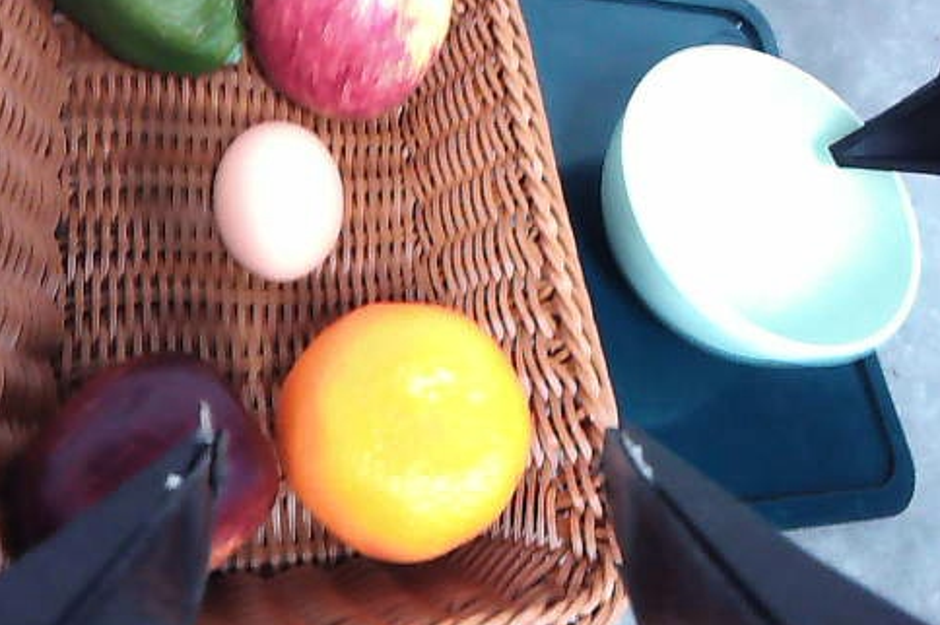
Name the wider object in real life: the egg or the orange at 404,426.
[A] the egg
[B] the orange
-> [B] the orange
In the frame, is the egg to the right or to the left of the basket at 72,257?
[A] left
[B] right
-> [B] right
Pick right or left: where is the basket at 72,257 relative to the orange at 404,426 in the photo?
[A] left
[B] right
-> [A] left
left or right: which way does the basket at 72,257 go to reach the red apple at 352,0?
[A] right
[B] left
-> [A] right
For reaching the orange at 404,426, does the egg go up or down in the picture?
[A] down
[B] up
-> [A] down
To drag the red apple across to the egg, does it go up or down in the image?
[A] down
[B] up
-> [A] down
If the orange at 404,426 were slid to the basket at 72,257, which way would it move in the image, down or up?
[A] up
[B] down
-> [A] up
